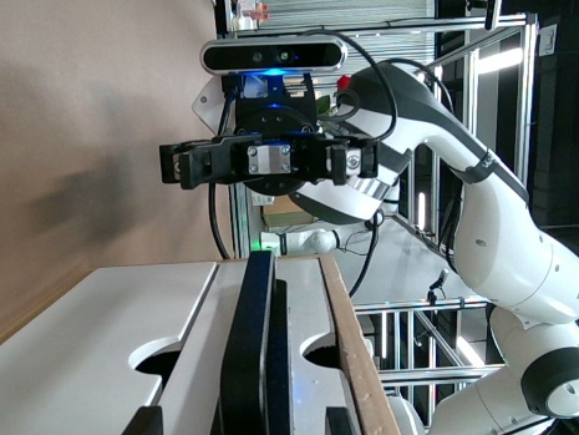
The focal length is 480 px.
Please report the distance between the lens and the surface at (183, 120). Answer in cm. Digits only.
87.8
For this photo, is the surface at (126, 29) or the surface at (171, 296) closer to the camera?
surface at (171, 296)
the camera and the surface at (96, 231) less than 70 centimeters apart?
yes
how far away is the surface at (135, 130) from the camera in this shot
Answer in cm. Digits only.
58.0
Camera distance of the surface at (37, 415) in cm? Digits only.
19.4
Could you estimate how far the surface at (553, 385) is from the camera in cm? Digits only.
54.2
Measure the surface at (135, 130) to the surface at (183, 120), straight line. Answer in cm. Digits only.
30.6
